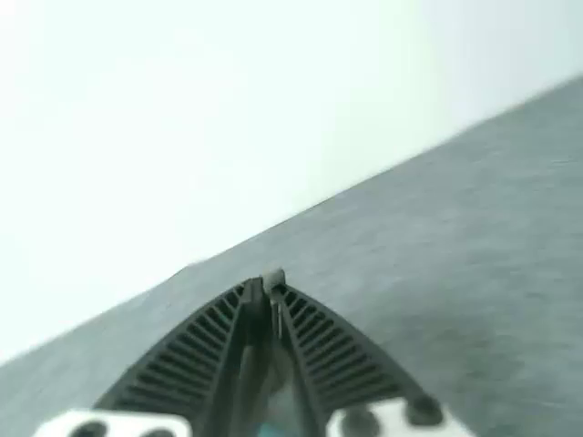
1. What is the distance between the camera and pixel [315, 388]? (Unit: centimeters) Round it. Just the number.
8
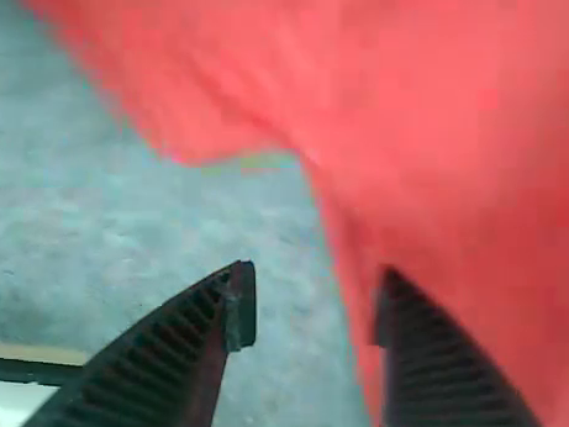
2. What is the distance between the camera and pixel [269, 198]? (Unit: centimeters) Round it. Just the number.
20
